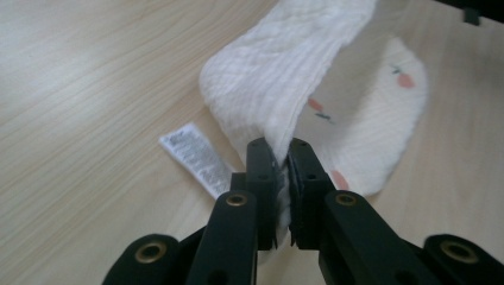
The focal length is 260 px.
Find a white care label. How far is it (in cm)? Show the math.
Pixel: (186, 144)
Opposite edges: (187, 170), (212, 146)
Size in pixels = sqrt((212 - 187)**2 + (170 - 146)**2) = 35 px
Real size ~ 2.5 cm
Distance = focal length * real size / size in pixels = 260 * 2.5 / 35 = 18.6 cm
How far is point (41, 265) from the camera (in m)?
0.133
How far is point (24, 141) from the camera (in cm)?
17.3
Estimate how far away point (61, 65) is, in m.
0.219
